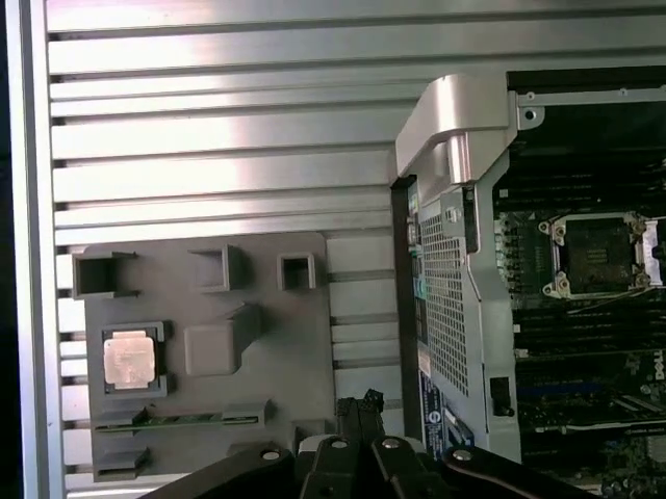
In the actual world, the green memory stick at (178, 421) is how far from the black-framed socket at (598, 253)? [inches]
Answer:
15.4 inches
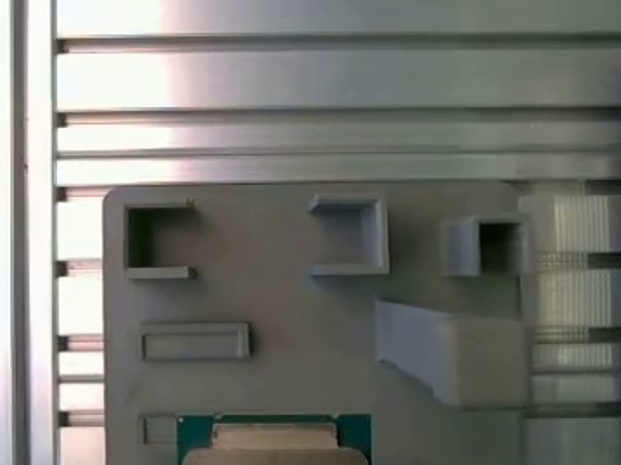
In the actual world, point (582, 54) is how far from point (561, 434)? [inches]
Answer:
8.0 inches
